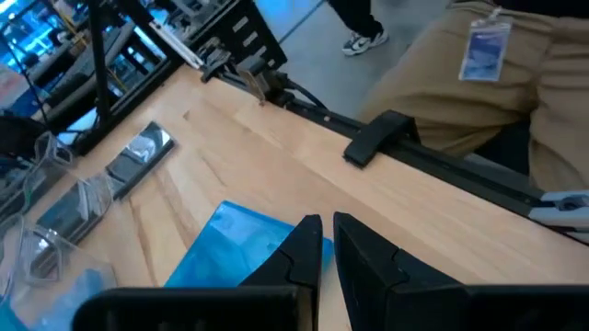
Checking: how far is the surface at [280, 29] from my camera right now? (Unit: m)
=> 2.720 m
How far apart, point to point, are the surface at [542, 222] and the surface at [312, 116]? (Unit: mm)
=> 224 mm
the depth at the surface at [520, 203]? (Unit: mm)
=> 174 mm
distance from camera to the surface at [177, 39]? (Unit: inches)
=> 25.0 in
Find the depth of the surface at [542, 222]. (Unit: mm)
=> 159 mm
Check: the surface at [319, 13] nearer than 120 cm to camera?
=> nope
